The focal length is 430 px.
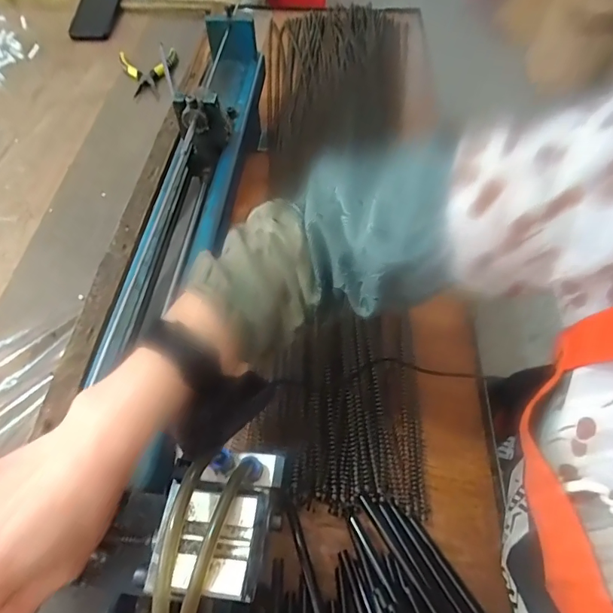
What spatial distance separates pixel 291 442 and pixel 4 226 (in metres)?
0.51

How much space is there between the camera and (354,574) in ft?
1.18

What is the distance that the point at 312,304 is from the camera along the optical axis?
0.986ft

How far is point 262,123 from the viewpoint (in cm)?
73.9

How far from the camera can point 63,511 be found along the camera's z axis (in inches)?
8.72

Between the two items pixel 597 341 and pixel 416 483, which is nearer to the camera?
pixel 597 341

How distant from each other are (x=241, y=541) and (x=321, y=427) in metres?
0.18

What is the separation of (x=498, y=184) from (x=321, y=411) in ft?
0.89

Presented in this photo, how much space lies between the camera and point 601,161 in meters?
0.19

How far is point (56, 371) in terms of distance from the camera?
1.535ft

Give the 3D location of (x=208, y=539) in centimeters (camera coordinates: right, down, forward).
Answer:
(-5.6, 13.2, 24.6)

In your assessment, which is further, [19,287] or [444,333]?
[19,287]

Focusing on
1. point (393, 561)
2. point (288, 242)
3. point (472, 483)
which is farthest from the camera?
point (472, 483)

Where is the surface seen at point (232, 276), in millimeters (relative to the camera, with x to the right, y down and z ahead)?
(-49, -20, 289)

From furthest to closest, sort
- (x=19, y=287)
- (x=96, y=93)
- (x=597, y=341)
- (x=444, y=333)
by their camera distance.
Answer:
(x=96, y=93) > (x=19, y=287) > (x=444, y=333) > (x=597, y=341)

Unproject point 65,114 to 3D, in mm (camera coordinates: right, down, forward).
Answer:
(-412, -328, 744)

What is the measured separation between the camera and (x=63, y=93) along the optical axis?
791mm

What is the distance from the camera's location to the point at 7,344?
501mm

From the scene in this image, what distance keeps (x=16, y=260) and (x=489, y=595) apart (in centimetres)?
64.2

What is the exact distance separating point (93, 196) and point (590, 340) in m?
0.65

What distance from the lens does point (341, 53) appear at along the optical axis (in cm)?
83.2

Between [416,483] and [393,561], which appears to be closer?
[393,561]

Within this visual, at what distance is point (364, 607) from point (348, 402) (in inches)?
6.67
